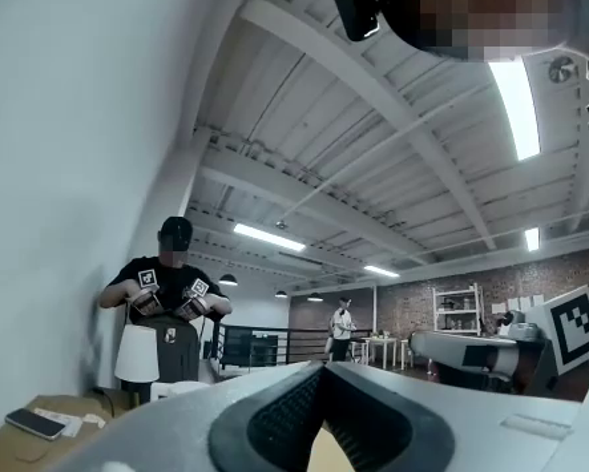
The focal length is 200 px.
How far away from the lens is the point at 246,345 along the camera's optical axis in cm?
336.2

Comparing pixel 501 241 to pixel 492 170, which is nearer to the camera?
pixel 492 170

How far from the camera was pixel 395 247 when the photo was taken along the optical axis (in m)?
3.506

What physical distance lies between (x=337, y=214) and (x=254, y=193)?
3.909 ft

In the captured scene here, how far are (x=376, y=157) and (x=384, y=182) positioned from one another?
1.590 ft

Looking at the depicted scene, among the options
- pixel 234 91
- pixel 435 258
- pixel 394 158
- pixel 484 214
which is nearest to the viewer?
pixel 234 91

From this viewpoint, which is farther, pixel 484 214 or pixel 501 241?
pixel 501 241

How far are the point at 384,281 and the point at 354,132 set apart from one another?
4263 millimetres

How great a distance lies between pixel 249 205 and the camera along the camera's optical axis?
135.96 inches

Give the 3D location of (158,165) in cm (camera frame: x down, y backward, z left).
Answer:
(-56.1, -140.7, 103.7)

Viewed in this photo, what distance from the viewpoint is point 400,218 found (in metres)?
3.206

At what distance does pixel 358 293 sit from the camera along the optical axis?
5096 millimetres

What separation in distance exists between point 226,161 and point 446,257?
516.6 cm

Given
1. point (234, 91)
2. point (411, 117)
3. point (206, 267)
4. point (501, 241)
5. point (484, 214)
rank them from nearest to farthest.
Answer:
point (411, 117), point (234, 91), point (484, 214), point (501, 241), point (206, 267)

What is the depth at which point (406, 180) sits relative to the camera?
7.737ft

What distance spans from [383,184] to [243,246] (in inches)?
140.86

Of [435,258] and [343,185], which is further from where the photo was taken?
[435,258]

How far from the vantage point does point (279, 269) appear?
16.565 ft

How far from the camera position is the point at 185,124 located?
1504mm

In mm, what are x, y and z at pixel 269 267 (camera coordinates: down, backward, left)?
(802, -5065, 651)

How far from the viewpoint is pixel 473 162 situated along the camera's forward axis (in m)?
1.757

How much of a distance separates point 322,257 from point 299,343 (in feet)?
7.282

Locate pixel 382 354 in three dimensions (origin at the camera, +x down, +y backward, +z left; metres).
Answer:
(3.086, -4.370, -2.280)
